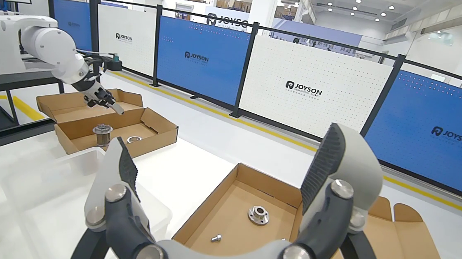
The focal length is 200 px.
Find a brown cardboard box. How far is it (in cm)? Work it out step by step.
Location: (76, 121)
Edges: (54, 119), (176, 126)
Apparent size = sqrt((176 - 54)^2 + (126 - 119)^2) = 122 px
Physical size: about 41.6 cm
Distance = focal length * physical size / apparent size = 200 * 41.6 / 122 = 68.2 cm
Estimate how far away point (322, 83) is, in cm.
137.6
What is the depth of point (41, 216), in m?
0.39
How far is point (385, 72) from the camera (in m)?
1.20
